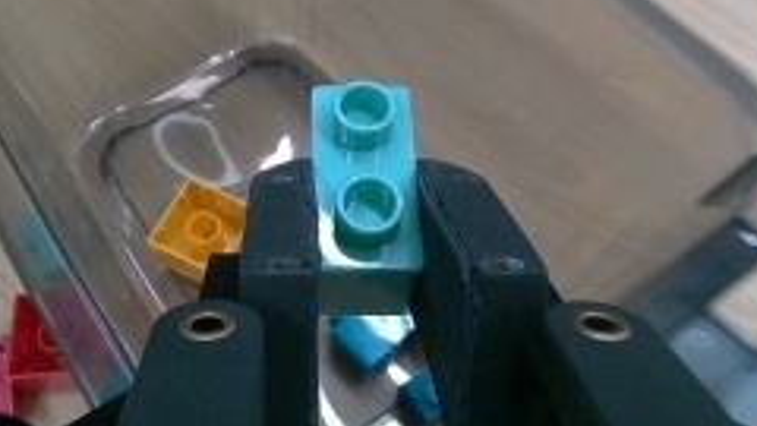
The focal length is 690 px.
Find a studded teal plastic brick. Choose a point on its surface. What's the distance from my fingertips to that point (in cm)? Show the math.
Where the fingertips would meet: at (361, 216), depth ≈ 11.2 cm
Studded teal plastic brick: at (361, 108), depth ≈ 11.5 cm
Ahead = object depth - fingertip depth = 11.5 - 11.2 = 0.3 cm
Right of the fingertips ≈ 0.0 cm
Down from the fingertips ≈ -1.8 cm
Distance = √(ahead² + right² + down²) = √(0.3² + 0.0² + (-1.8)²) = 1.8 cm
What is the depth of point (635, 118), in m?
0.193
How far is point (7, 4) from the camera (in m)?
0.254
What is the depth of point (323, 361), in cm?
25.7
